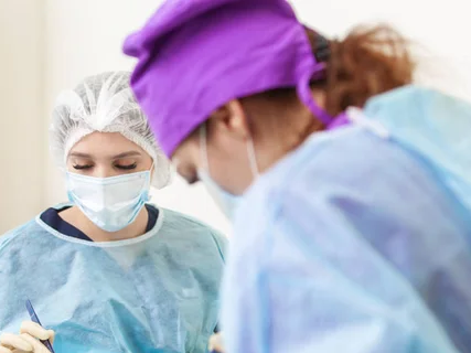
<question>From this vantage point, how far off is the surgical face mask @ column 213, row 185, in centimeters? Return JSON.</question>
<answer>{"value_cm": 156.2}</answer>
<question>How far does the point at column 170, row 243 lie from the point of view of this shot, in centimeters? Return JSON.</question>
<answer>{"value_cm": 241.4}</answer>
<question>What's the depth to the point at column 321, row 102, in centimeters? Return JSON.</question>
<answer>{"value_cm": 150.4}</answer>
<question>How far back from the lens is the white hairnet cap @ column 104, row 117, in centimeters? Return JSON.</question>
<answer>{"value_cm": 231.1}</answer>
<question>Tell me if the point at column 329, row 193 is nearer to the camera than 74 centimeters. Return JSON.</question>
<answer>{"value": false}</answer>
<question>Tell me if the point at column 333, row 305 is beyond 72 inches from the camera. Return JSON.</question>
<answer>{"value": false}</answer>
